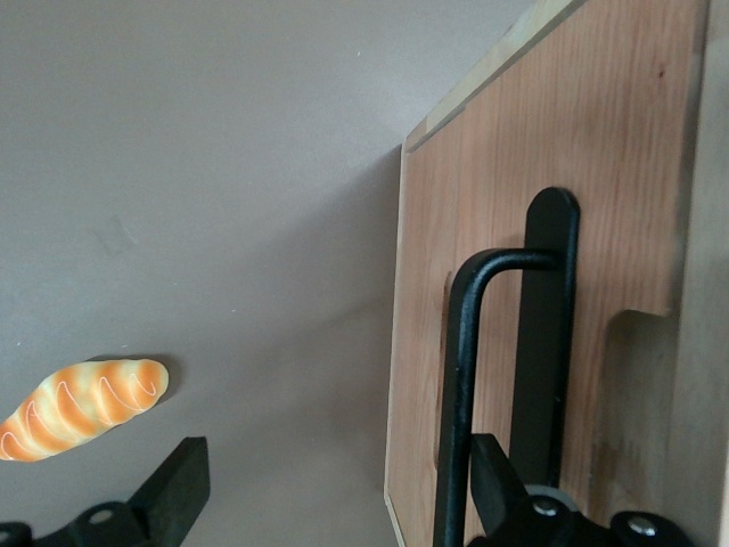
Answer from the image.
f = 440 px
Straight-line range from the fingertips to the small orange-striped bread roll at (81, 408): 27.8 cm.
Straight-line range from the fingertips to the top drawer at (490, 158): 13.7 cm.
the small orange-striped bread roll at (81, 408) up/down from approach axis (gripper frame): Down: 7.6 cm.
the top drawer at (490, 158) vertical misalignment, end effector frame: Up: 10.1 cm.
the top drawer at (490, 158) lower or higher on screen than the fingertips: Higher.
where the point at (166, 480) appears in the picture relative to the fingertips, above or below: Below.
